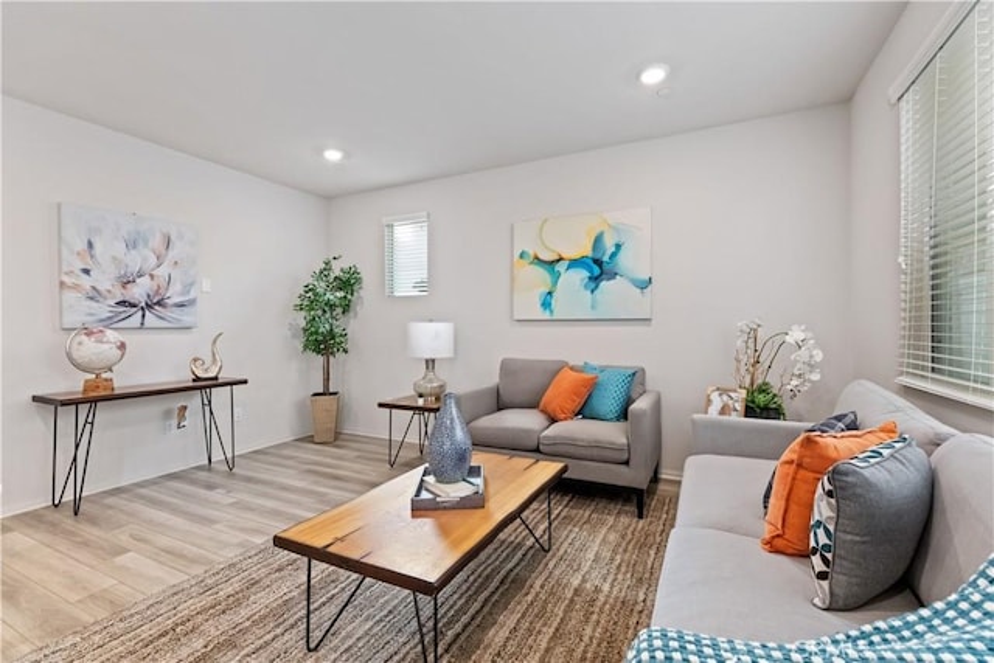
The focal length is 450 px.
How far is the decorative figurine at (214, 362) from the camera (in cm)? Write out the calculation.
Edge pixels: (215, 334), (215, 379)
Actual size ~ 35.1 cm
Size in pixels = 379 - 334 = 45 px
Depth = focal length * actual size / size in pixels = 450 * 35.1 / 45 = 351.0 cm
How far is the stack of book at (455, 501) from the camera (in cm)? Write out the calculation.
Edge pixels: (411, 498), (484, 495)
Actual size ~ 28.2 cm
Size in pixels = sqrt((484 - 411)**2 + (498 - 495)**2) = 73 px
Depth = focal length * actual size / size in pixels = 450 * 28.2 / 73 = 173.8 cm
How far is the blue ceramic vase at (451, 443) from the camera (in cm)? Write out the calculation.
Edge pixels: (454, 394), (446, 483)
Actual size ~ 36.0 cm
Size in pixels = sqrt((454 - 446)**2 + (483 - 394)**2) = 89 px
Depth = focal length * actual size / size in pixels = 450 * 36.0 / 89 = 182.0 cm
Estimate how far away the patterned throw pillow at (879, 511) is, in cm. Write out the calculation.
Edge pixels: (877, 445), (860, 607)
Actual size ~ 37.2 cm
Size in pixels = sqrt((877 - 860)**2 + (607 - 445)**2) = 163 px
Depth = focal length * actual size / size in pixels = 450 * 37.2 / 163 = 102.7 cm
